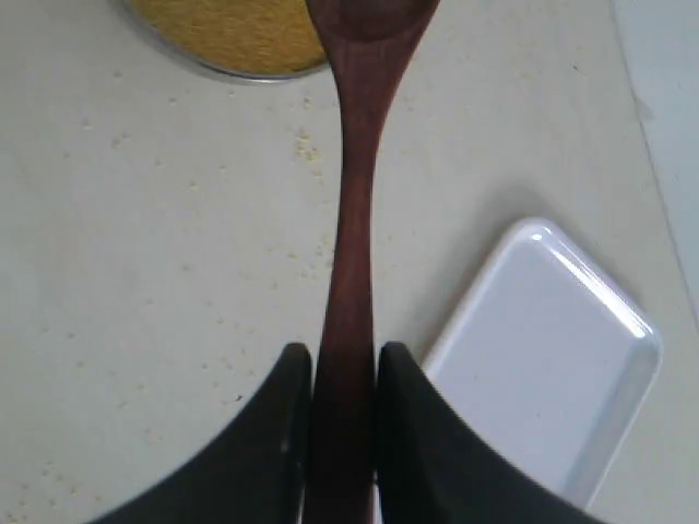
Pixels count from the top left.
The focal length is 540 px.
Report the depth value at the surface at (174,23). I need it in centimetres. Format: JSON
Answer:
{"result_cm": 21.8}
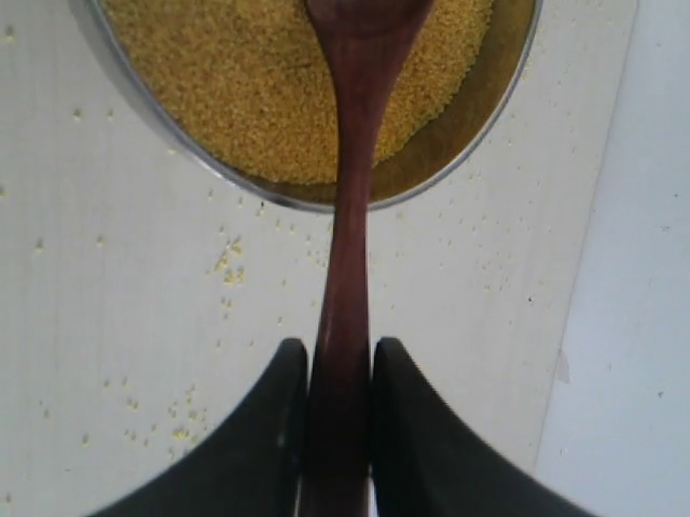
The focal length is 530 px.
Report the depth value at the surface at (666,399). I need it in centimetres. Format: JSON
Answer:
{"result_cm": 31.3}
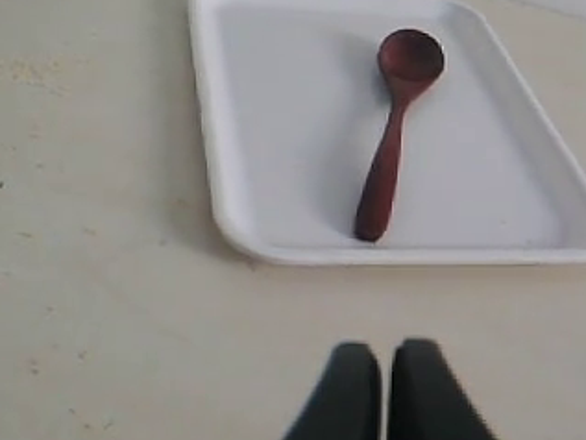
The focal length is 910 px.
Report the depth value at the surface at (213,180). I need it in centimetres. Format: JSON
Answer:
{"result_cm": 41.6}
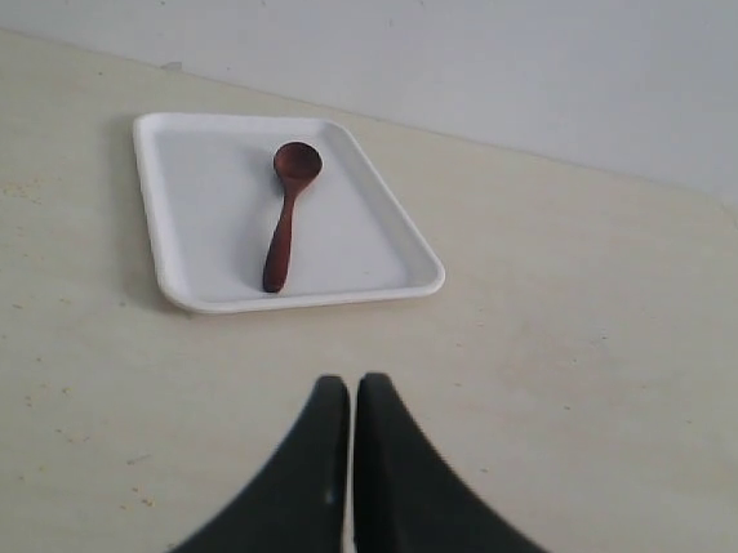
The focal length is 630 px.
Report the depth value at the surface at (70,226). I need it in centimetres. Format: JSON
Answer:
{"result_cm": 42.1}
